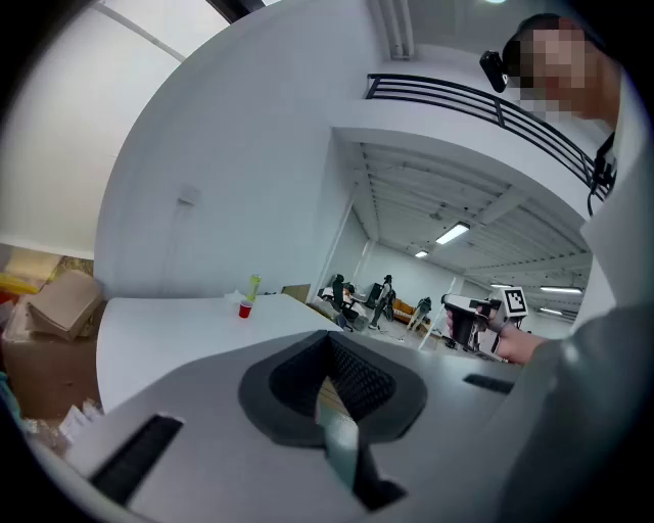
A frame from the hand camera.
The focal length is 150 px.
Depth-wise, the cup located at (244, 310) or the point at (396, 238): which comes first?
The cup located at (244, 310)
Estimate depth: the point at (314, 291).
2.33 m
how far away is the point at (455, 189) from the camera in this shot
1.57 m
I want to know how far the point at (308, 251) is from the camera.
1.75 m
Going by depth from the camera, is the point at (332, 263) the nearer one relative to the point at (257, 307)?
No
